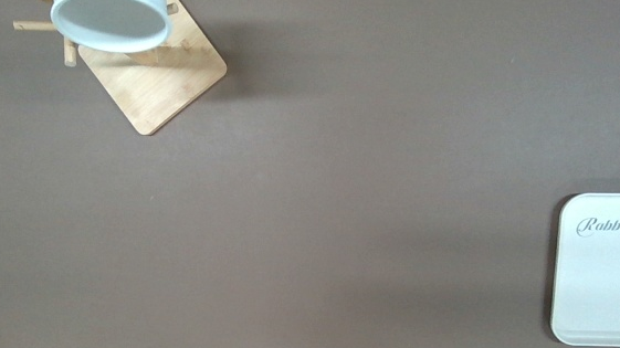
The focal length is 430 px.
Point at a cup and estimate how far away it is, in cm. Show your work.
Pixel: (109, 7)
Edges: (52, 7), (166, 7)
Span in the image = 166 - 52 = 114 px
Real span: about 8.5 cm
Depth = focal length * real span / span in the image = 430 * 8.5 / 114 = 32.1 cm
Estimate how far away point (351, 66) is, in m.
0.594
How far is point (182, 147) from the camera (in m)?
0.624
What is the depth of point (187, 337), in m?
0.662
